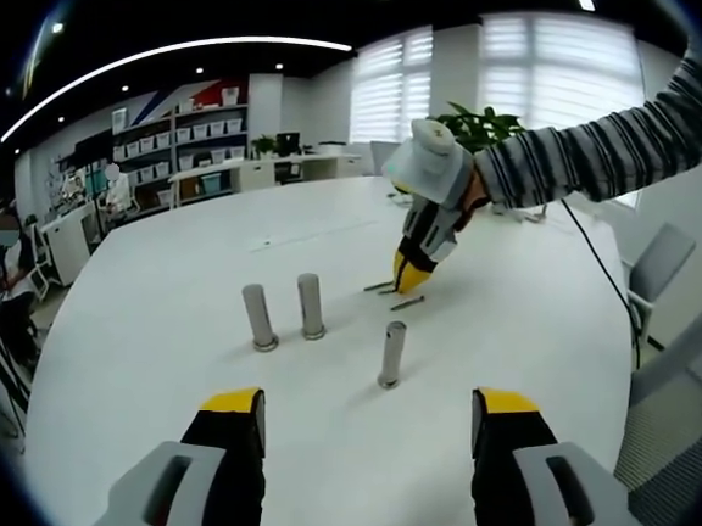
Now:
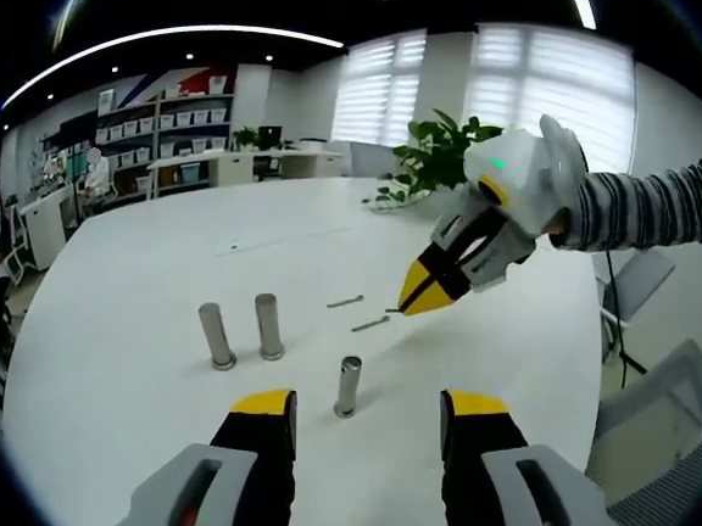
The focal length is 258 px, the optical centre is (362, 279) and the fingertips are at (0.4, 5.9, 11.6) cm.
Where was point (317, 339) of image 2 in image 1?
[357, 318]
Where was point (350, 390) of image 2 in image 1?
[394, 359]
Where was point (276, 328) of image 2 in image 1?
[318, 307]
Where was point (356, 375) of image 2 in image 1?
[400, 342]
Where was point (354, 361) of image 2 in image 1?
[398, 325]
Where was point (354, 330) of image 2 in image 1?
[393, 309]
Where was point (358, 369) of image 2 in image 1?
[403, 336]
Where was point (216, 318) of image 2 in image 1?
[259, 299]
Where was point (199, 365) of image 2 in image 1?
[239, 350]
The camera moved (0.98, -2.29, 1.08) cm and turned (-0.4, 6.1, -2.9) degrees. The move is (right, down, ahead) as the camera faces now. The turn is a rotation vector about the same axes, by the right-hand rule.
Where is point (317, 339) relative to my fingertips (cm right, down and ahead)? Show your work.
Same point in image 1: (357, 318)
Lens distortion: small
With the camera's turn undone = (357, 318) rotated by (0.4, -6.1, 2.9) degrees = (327, 315)
Parallax in y = 315 − 339 = -24 px
Pixels from centre = 315 − 279 = 36 px
Depth = (focal length × move down − pixels from centre × move ahead) ÷ parallax = (258 × (-2.29) − 36 × 1.08) ÷ (-24) = (-590.82 − 38.88) ÷ (-24) = -629.7 ÷ (-24) = 26.2 cm
Right of the camera ≈ -4.7 cm
Down from the camera ≈ 6.2 cm
From the fingertips = (right, down, depth) − fingertips = (-4.7, 6.2, 26.2) − (0.4, 5.9, 11.6) = (-5.1, 0.3, 14.6) cm
Would closing now pinch that exact spot? no
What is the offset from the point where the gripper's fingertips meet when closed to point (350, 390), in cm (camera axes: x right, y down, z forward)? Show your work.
Same point in image 1: (394, 359)
Lens distortion: too large to triangulate
Depth by eye ≈ 17.7 cm
Right of the camera ≈ -0.9 cm
Down from the camera ≈ 8.1 cm
From the fingertips = (right, down, depth) − fingertips = (-0.9, 8.1, 17.7) − (0.4, 5.9, 11.6) = (-1.3, 2.2, 6.1) cm
Would closing now pinch that exact spot? no
